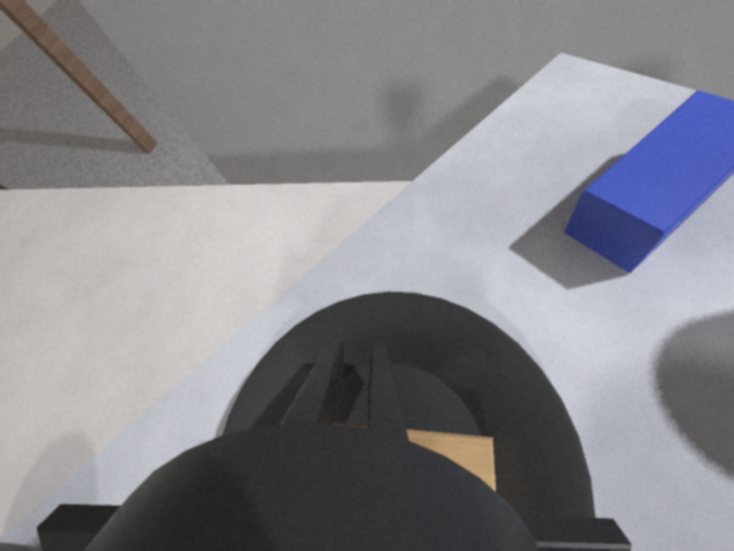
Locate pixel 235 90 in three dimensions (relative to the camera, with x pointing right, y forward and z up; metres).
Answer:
(-0.231, 0.602, 0.326)

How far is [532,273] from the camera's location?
0.595ft

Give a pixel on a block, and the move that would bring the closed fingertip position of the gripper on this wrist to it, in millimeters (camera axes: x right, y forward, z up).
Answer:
[657, 183], offset (133, -5, 77)

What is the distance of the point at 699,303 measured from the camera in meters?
0.156

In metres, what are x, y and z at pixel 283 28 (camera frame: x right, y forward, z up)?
(-0.120, 0.493, 0.357)

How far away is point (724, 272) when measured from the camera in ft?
0.525

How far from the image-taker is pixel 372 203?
9.14 inches

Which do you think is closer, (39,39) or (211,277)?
(211,277)

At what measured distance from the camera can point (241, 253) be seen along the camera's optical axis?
23.9cm

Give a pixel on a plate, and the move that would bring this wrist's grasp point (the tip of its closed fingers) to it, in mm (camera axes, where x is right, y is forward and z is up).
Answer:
(437,390), offset (38, 4, -18)

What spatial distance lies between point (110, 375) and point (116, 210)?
156 millimetres

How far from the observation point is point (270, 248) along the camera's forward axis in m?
0.235

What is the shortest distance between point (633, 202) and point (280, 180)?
29.46 inches

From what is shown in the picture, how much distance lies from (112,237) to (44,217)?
0.336 ft

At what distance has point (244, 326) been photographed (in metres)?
0.208

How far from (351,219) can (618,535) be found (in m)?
0.196

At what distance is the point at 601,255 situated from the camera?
0.176m

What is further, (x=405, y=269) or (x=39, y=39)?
(x=39, y=39)

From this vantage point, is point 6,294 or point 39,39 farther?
point 39,39
